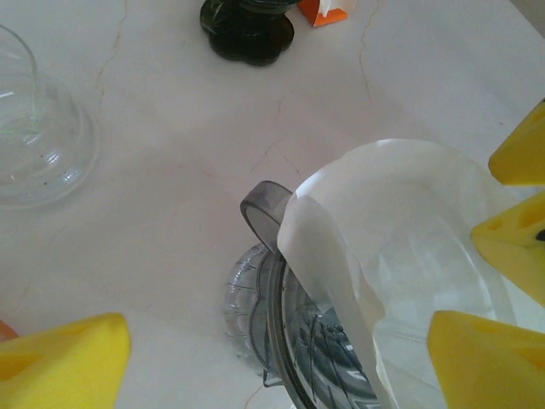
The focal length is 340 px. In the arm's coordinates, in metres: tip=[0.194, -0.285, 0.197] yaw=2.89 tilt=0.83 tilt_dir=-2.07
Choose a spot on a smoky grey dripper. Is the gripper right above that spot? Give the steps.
Smoky grey dripper: at (285, 332)
Spot straight below the gripper: (267, 328)
Error right in the picture ≈ 0.007 m
Error up in the picture ≈ -0.001 m
Picture right, in the arm's axes = (cos(yaw), sin(yaw)) = (cos(2.89), sin(2.89)) = (-0.969, 0.249)
Picture up, in the arm's axes = (-sin(yaw), cos(yaw)) = (-0.249, -0.969)
Move = error right * picture right + error up * picture up = 0.007 * (-0.969, 0.249) + (-0.001) * (-0.249, -0.969) = (-0.007, 0.003) m
Goal = tip + move = (0.194, -0.285) + (-0.007, 0.003) = (0.187, -0.282) m
Length of the move = sqrt((-0.007)^2 + 0.003^2) = 0.008 m
Lined up (within 0.02 m)? 0.008 < 0.02, so yes
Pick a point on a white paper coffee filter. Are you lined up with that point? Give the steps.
White paper coffee filter: at (400, 221)
Spot straight below the gripper: (267, 328)
Error right in the picture ≈ 0.060 m
Error up in the picture ≈ 0.041 m
Picture right, in the arm's axes = (cos(yaw), sin(yaw)) = (cos(2.89), sin(2.89)) = (-0.969, 0.249)
Picture up, in the arm's axes = (-sin(yaw), cos(yaw)) = (-0.249, -0.969)
Move = error right * picture right + error up * picture up = 0.060 * (-0.969, 0.249) + 0.041 * (-0.249, -0.969) = (-0.068, -0.025) m
Goal = tip + move = (0.194, -0.285) + (-0.068, -0.025) = (0.126, -0.310) m
Length of the move = sqrt((-0.068)^2 + (-0.025)^2) = 0.072 m
Lined up (within 0.02 m)? 0.072 >= 0.02, so no
